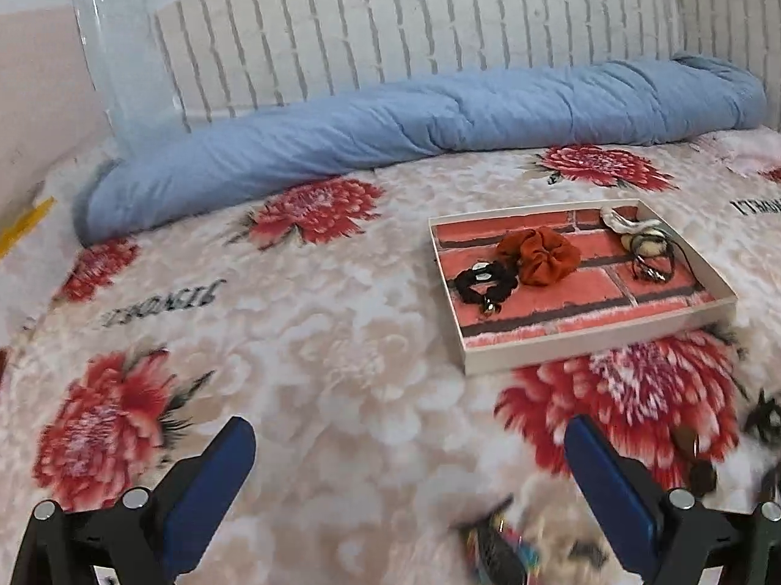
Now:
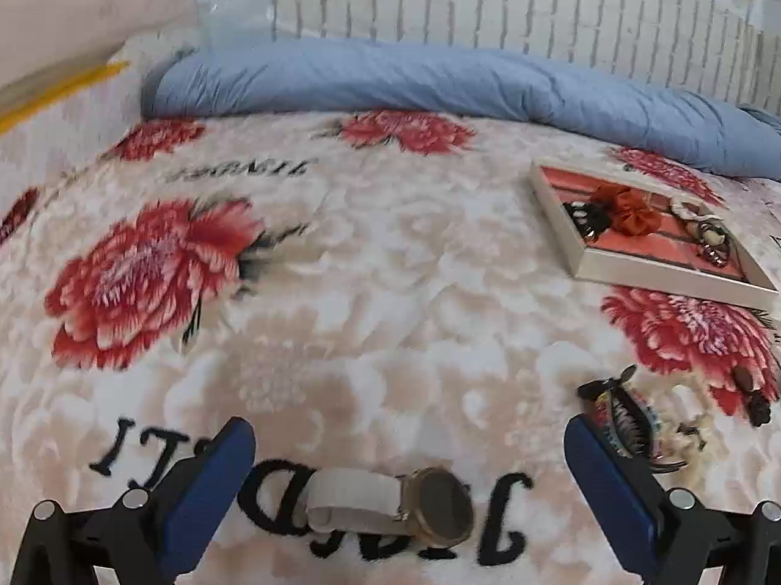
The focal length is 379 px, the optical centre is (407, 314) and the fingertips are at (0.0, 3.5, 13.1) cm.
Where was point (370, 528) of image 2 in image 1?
out of view
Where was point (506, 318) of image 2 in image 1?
[382, 454]
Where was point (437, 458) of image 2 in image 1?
out of view
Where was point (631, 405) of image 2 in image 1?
[504, 543]
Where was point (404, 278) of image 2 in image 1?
[289, 424]
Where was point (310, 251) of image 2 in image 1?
[214, 404]
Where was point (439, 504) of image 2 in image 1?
out of view
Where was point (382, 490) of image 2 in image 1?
out of view
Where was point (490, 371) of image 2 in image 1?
[364, 518]
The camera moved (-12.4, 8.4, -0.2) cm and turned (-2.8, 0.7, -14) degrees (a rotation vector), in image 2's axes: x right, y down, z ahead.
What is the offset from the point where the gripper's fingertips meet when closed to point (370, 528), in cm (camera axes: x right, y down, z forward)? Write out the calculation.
In image 1: out of view, so can't triangulate
Estimated depth ≈ 16.6 cm
Right of the camera ≈ -1.9 cm
Down from the camera ≈ 10.6 cm
Offset = (right, down, depth) - fingertips = (-1.9, 10.6, 16.6) - (0.0, 3.5, 13.1) = (-1.9, 7.1, 3.5) cm
Is that point where the fingertips would close? no
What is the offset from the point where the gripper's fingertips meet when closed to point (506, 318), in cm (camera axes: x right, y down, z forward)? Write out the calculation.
In image 1: (382, 454)
Lens distortion: small
Corrected for the turn = (382, 454) rotated by (2.8, -0.7, 14) degrees = (347, 423)
Disparity in x = 347 - 506 = -159 px
Pixels from centre = 347 - 407 = -60 px
Depth = (focal length · move right - pixels from centre · move ahead) / disparity = (379 · (-12.4) - (-60) · (-0.2)) / (-159) = (-4699.6 - 12) / (-159) = -4711.6 / (-159) = 29.6 cm
Right of the camera ≈ 7.9 cm
Down from the camera ≈ 0.3 cm
Offset = (right, down, depth) - fingertips = (7.9, 0.3, 29.6) - (0.0, 3.5, 13.1) = (7.9, -3.2, 16.5) cm
Is that point where the fingertips would close? no
